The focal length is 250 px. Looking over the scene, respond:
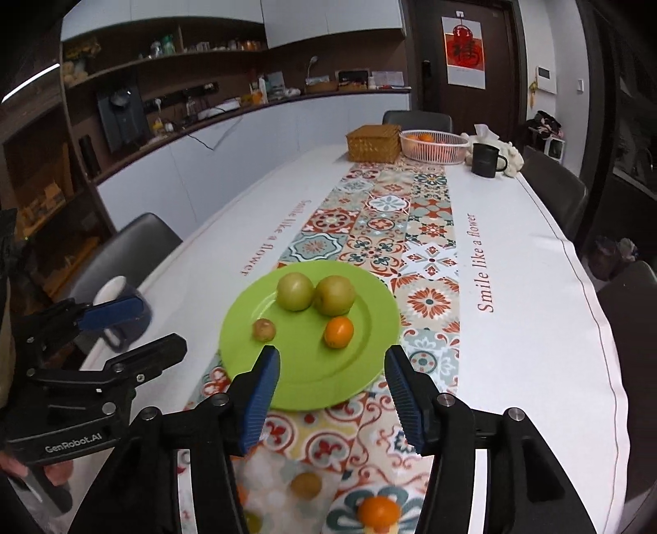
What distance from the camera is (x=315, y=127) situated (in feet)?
5.449

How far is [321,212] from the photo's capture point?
52.3cm

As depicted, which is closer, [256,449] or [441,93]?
[256,449]

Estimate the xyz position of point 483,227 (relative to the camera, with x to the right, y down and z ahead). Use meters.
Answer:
(0.294, -0.108, 0.424)

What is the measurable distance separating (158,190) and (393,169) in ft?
3.047

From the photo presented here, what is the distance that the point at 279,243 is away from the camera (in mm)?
455

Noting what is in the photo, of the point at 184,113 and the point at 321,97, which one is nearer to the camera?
the point at 184,113

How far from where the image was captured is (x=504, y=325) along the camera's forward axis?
266 mm

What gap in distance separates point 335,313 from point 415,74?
2.060 meters

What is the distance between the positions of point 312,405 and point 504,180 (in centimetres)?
79.9

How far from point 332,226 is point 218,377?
33.3 centimetres

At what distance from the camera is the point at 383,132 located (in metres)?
0.718

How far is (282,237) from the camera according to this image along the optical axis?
46.9cm

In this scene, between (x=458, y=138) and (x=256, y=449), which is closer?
(x=256, y=449)

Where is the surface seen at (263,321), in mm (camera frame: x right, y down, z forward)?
(-81, 45, 287)

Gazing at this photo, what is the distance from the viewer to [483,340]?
25.8 cm

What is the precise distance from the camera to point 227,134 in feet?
3.613

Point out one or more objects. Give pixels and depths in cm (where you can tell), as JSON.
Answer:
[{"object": "orange", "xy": [379, 511]}, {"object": "small brown fruit", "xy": [263, 329], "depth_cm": 27.9}, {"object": "dark blue mug", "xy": [142, 324], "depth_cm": 32.4}, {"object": "green plate", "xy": [303, 378], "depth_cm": 25.2}]
